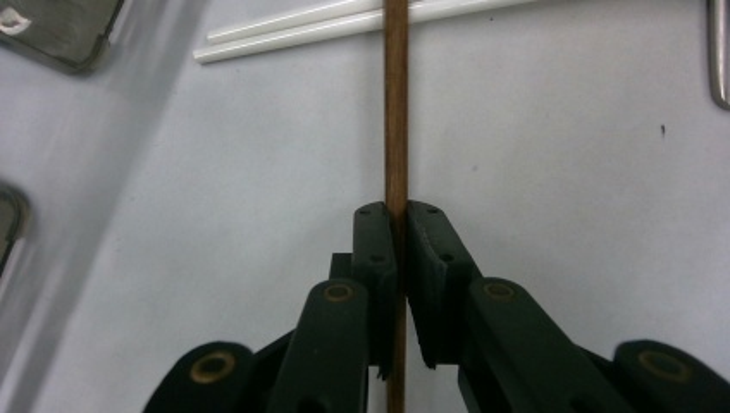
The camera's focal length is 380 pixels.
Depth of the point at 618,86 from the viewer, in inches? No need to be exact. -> Roughly 4 inches.
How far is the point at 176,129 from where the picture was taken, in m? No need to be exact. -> Roughly 0.11 metres from the viewpoint.
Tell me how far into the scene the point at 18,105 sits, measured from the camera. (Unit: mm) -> Somewhere near 114 millimetres.
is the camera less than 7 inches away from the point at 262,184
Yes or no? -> Yes.
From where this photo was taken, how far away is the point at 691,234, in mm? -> 108 millimetres or so.
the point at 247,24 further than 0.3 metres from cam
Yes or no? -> No.
